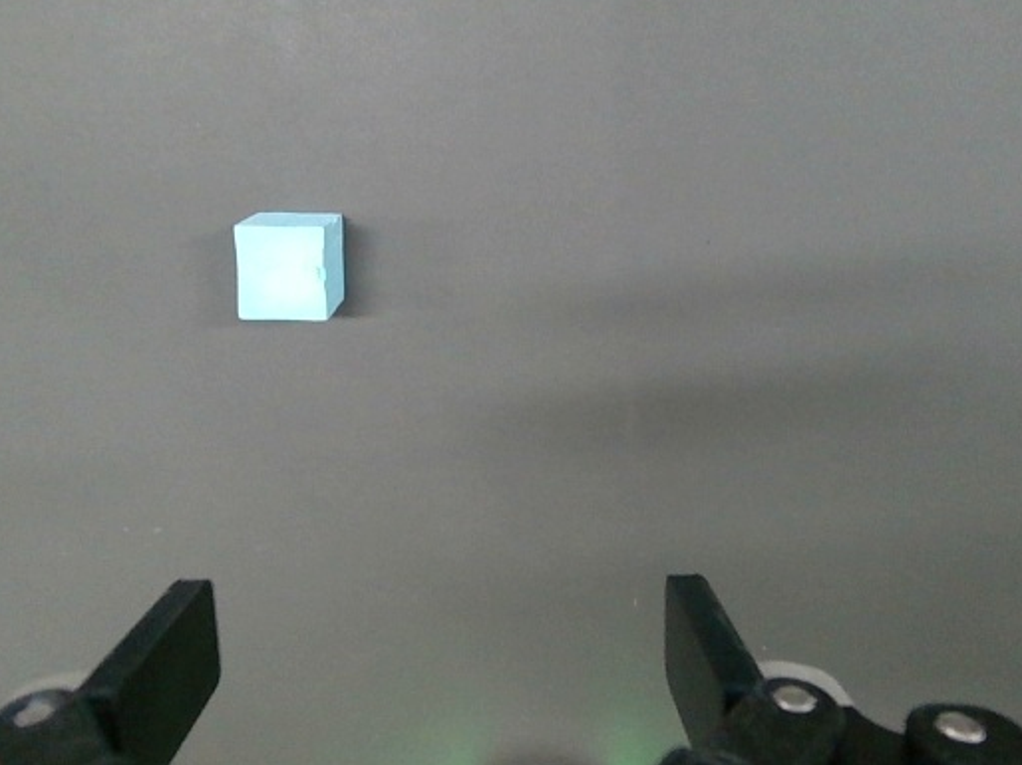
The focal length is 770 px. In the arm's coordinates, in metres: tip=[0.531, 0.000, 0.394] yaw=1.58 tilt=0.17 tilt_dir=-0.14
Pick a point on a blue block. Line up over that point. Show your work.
Blue block: pixel (291, 263)
Where the gripper would land: (492, 279)
Error right in the image ≈ -0.125 m
Error up in the image ≈ 0.025 m
Image right, in the arm's axes = (cos(yaw), sin(yaw)) = (cos(1.58), sin(1.58)) = (-0.009, 1.000)
Image up, in the arm's axes = (-sin(yaw), cos(yaw)) = (-1.000, -0.009)
Move = error right * image right + error up * image up = -0.125 * (-0.009, 1.000) + 0.025 * (-1.000, -0.009) = (-0.024, -0.125) m
Goal = tip + move = (0.531, 0.000) + (-0.024, -0.125) = (0.507, -0.125) m
Distance to move = sqrt((-0.024)^2 + (-0.125)^2) = 0.127 m
Already lined up (within 0.02 m)? 0.127 >= 0.02, so no
